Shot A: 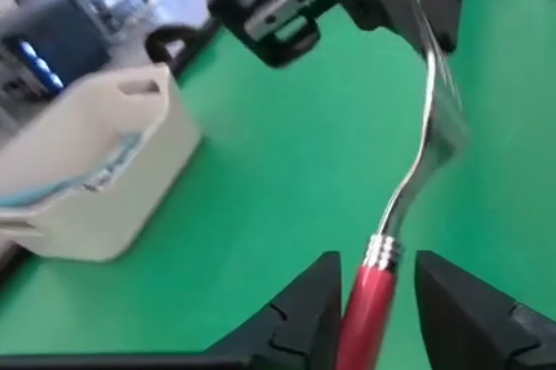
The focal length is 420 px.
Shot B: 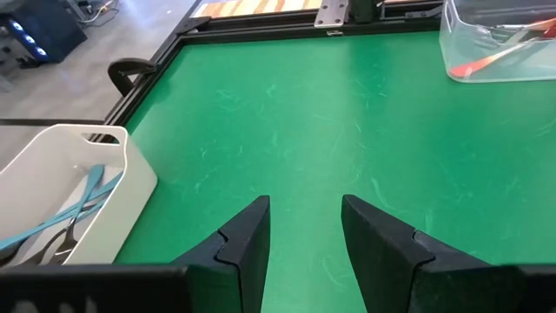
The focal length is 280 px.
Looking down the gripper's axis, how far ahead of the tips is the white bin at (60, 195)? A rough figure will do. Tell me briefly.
233mm more.
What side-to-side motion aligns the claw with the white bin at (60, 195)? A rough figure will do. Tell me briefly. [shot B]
I'd say 304mm left.
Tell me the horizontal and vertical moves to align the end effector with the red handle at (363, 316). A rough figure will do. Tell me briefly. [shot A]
Move 5mm left and 5mm down to align with the red handle at (363, 316).
